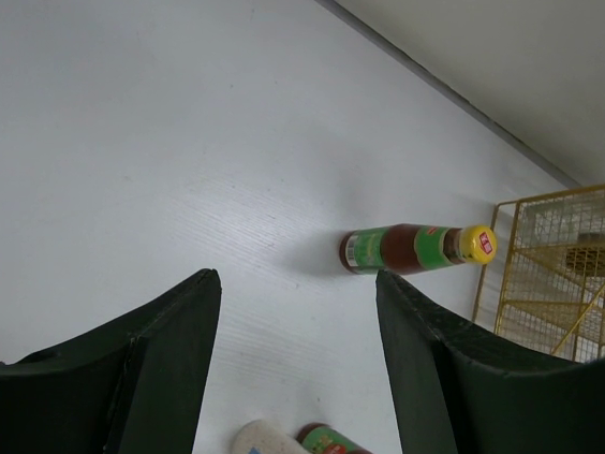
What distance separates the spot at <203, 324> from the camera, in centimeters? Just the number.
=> 12.5
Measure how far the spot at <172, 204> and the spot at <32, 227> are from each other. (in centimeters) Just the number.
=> 11.7
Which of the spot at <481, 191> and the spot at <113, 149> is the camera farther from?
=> spot at <481, 191>
